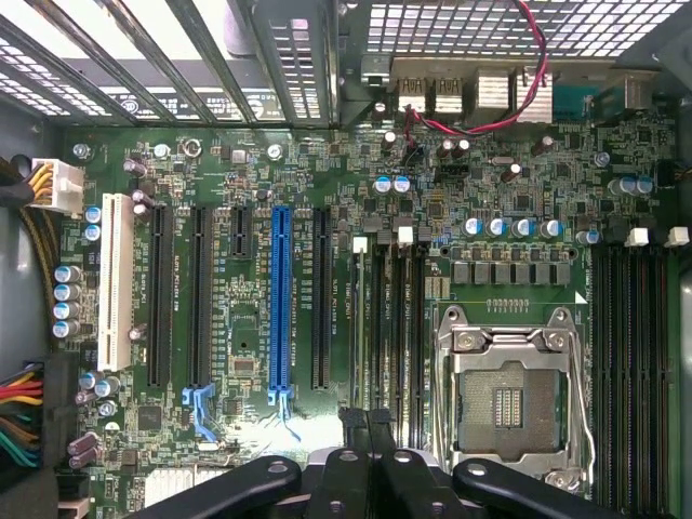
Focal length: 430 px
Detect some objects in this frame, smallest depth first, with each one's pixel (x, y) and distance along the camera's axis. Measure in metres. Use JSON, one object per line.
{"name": "red cable", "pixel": [540, 74], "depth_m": 0.119}
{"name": "colored wire bundle", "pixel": [40, 181], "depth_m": 0.190}
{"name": "white power connector", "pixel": [68, 181], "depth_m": 0.202}
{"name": "white PCI slot", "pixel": [117, 229], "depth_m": 0.205}
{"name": "blue PCIe slot", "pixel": [280, 388], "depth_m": 0.206}
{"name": "colored wire bundle", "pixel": [40, 226], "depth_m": 0.206}
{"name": "green motherboard", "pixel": [282, 282], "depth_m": 0.209}
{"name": "black PCIe slot", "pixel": [322, 226], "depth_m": 0.210}
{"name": "black RAM slot", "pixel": [241, 217], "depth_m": 0.210}
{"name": "black PCIe slot", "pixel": [160, 273], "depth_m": 0.212}
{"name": "black PCIe slot", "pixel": [201, 248], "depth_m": 0.212}
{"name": "black PCIe slot", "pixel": [377, 305], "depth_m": 0.215}
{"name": "black PCIe slot", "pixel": [416, 344], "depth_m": 0.216}
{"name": "black PCIe slot", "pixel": [399, 318], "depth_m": 0.216}
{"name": "black RAM slot", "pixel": [630, 309], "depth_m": 0.219}

